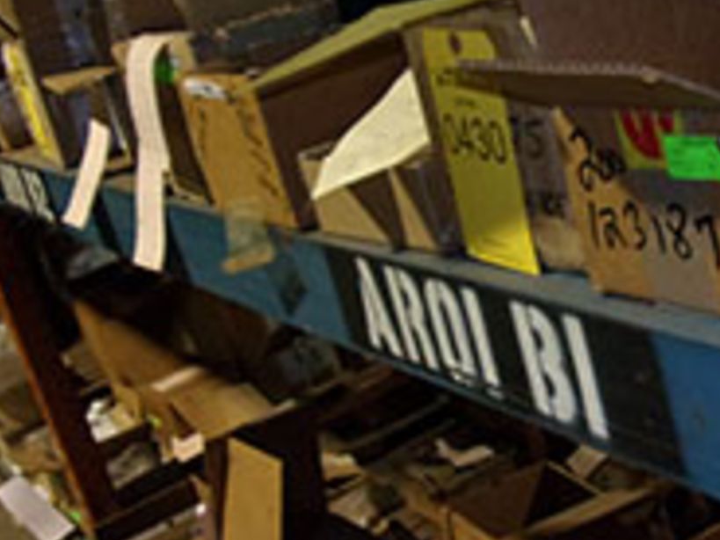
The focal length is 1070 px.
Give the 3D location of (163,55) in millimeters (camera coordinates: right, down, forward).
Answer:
(-232, -259, 1338)

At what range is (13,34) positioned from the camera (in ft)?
6.25

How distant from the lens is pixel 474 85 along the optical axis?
2.64 ft

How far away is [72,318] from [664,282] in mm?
3350

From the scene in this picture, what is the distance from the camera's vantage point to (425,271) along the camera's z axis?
2.96ft

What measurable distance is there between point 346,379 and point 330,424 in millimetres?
128

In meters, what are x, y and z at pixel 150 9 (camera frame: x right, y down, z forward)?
(-0.27, -0.35, 1.48)

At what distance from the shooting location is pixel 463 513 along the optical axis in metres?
1.80

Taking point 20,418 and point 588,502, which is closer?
point 588,502

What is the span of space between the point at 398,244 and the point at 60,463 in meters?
2.08

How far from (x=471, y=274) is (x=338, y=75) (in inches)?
12.8

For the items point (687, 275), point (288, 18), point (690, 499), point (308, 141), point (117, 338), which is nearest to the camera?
point (687, 275)

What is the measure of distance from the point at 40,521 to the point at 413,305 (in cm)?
225

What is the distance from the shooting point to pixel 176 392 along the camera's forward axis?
112 inches

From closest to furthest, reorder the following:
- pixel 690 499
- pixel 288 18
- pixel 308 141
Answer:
pixel 308 141, pixel 288 18, pixel 690 499

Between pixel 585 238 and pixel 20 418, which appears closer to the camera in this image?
pixel 585 238

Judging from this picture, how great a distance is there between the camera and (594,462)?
217 centimetres

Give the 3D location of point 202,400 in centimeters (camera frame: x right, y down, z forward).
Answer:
(-38, 32, 280)

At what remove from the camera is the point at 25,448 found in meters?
3.05

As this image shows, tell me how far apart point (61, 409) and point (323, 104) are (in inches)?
67.3

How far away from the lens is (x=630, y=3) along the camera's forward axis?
734mm

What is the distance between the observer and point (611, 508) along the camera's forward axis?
1.78 m

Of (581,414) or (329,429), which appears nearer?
(581,414)
